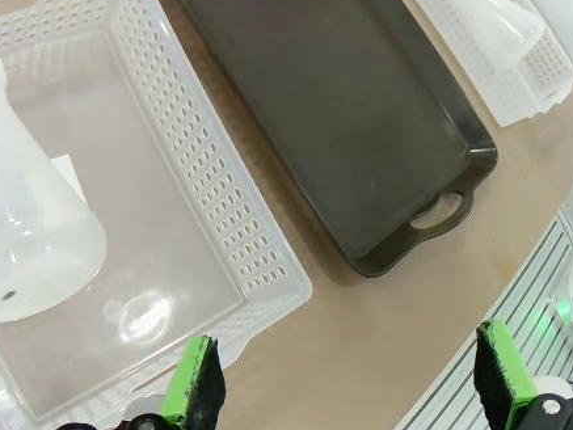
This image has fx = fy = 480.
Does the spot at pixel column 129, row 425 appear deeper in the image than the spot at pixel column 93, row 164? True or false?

False

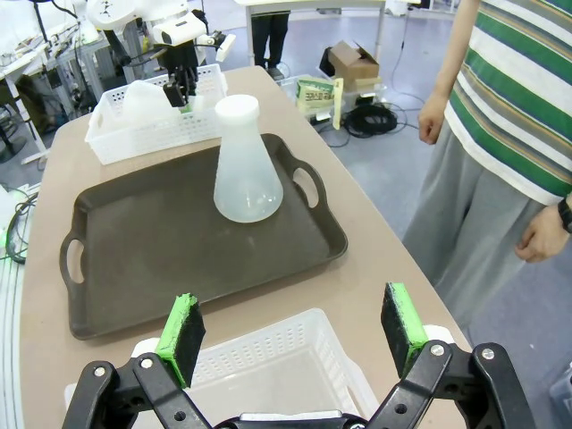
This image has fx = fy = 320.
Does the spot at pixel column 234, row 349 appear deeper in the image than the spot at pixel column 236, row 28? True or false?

False

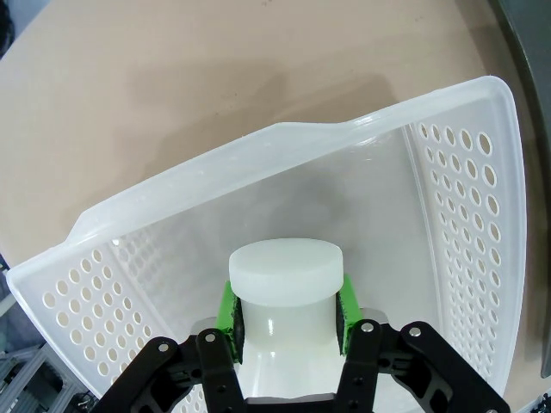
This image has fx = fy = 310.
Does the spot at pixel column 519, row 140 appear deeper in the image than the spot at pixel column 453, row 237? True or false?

False

